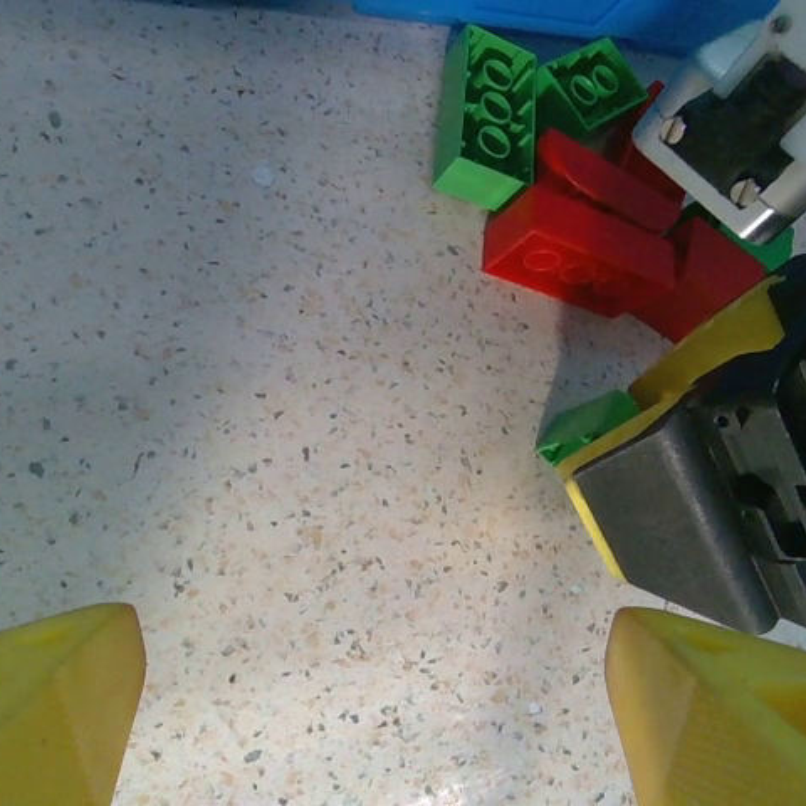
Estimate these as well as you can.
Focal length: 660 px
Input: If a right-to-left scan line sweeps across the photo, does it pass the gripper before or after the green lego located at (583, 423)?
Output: after
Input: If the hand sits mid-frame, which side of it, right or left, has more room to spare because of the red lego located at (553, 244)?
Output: left
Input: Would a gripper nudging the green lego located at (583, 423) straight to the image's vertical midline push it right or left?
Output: left
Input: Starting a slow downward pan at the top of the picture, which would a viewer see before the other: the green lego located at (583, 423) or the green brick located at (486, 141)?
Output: the green brick
